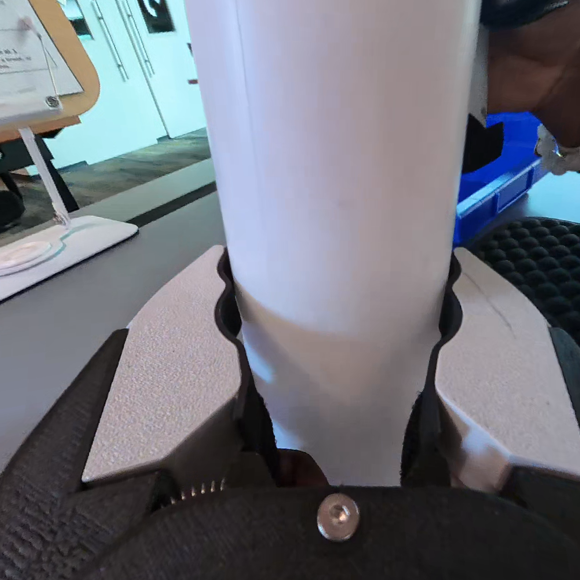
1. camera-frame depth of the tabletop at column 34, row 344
Approximately 33.2 cm.
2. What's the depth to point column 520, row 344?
It's about 7.6 cm away.
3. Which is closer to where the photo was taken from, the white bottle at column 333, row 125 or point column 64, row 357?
The white bottle at column 333, row 125 is closer.
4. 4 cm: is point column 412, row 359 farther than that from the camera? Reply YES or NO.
YES
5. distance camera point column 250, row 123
Approximately 7.3 cm.
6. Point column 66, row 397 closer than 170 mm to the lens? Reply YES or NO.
YES
